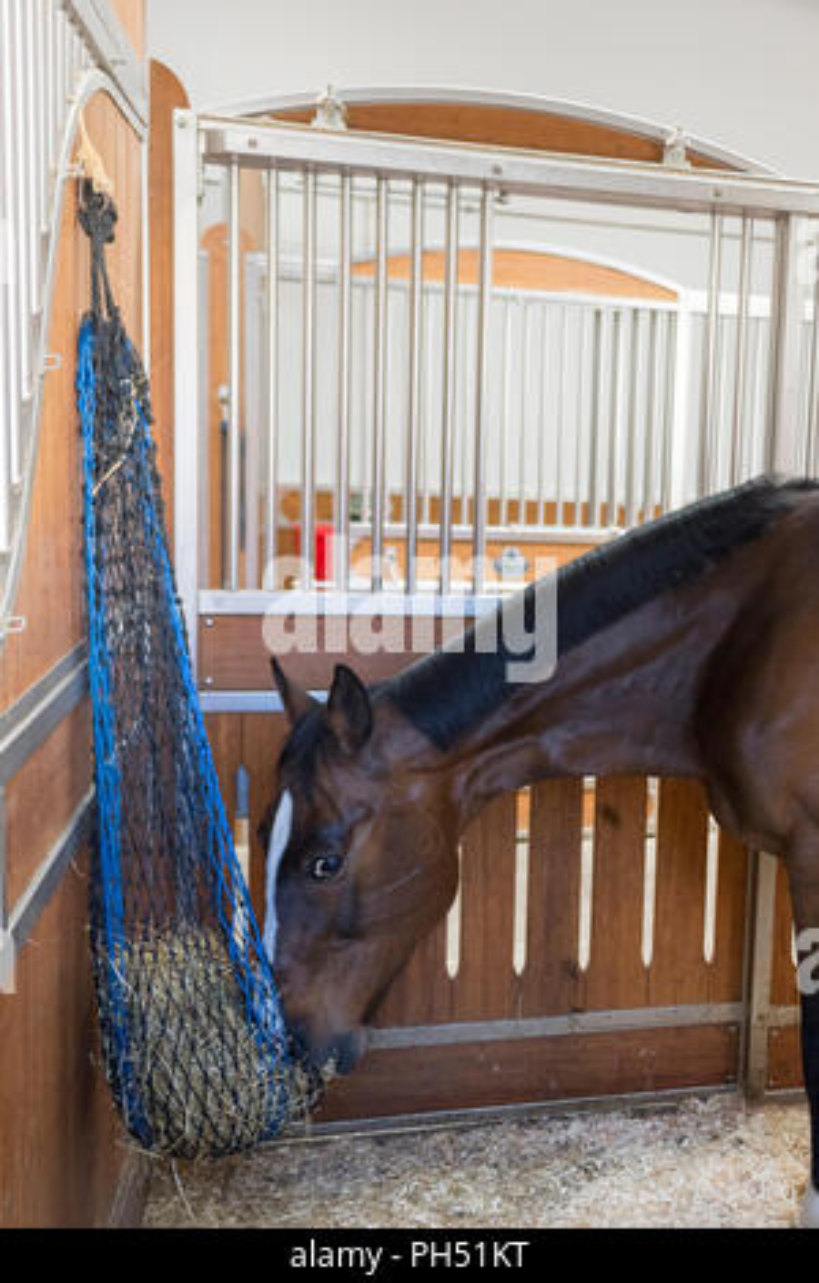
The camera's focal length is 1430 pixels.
I'd like the real length of the blue hay net at (x=159, y=806), please.
1) 1.2 feet
2) 5.2 feet
3) 1.9 feet
4) 3.1 feet
Answer: 2
Straight-line distance, the blue hay net at (x=159, y=806) to the metal post at (x=187, y=364)?
1) 1.7 feet
2) 2.9 feet
Answer: 2
How far away does the blue hay net at (x=159, y=806) sit from the point where this was shot?
1) 44.1 feet
2) 7.9 feet
3) 24.9 feet
4) 14.0 feet
Answer: 2
Measured side to side, is the metal post at (x=187, y=364) larger than 0.1 feet?
1) No
2) Yes
Answer: 2
